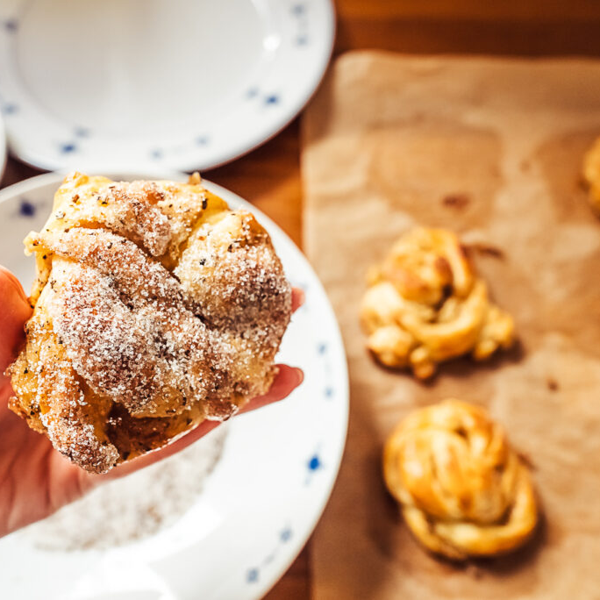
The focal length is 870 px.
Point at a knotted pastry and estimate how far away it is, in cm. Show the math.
Pixel: (144, 316)
Opposite edges: (58, 448), (222, 200)
Size in pixels = √((222 − 58)² + (448 − 200)²) = 297 px
Real size ≈ 9.2 cm
Depth = focal length × real size ÷ size in pixels = 870 × 9.2 ÷ 297 = 26.9 cm
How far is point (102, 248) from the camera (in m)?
0.260
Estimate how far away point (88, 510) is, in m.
0.388
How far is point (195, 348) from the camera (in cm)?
27.1
